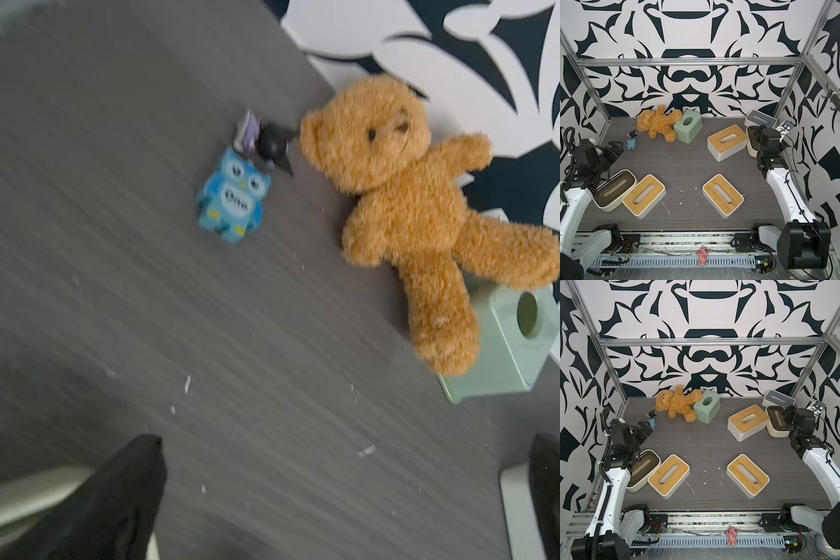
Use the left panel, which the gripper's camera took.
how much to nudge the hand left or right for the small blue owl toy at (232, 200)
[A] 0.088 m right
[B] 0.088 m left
B
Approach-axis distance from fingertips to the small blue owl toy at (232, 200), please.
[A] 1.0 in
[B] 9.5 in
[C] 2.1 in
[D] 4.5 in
B
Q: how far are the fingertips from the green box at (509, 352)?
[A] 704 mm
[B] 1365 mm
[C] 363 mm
C
